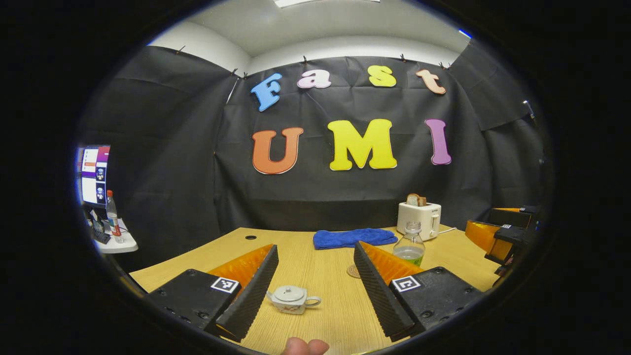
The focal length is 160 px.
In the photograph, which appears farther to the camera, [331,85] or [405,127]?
[331,85]

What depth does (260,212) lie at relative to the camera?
2.703 ft

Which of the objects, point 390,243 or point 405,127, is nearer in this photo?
point 390,243

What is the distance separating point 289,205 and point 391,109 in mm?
834

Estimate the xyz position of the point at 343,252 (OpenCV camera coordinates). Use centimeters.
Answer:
(10.0, 29.0, 49.3)

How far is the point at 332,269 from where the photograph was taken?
1.248ft

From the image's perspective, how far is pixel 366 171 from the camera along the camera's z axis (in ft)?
2.458

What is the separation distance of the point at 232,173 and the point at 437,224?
1.088m

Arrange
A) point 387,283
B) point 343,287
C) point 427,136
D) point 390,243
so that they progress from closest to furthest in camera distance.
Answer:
1. point 387,283
2. point 343,287
3. point 390,243
4. point 427,136

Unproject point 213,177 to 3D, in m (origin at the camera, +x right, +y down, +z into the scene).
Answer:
(-0.660, -0.016, 0.872)

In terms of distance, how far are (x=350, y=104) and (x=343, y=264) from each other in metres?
0.887

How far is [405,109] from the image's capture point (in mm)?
721

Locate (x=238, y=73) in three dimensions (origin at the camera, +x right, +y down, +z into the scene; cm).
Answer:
(-69.4, -109.3, 98.8)

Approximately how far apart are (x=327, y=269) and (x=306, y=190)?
1.559 ft

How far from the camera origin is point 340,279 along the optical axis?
1.059 ft

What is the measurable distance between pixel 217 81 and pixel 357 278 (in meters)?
1.548

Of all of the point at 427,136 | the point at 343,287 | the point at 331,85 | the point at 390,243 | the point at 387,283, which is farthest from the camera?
the point at 331,85

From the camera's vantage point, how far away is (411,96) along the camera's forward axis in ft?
2.343

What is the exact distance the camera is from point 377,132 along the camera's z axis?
29.40 inches

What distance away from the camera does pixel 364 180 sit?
0.746 metres

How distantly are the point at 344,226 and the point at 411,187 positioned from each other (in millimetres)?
408

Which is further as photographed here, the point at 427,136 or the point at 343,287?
the point at 427,136

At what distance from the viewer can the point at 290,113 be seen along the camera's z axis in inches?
35.28
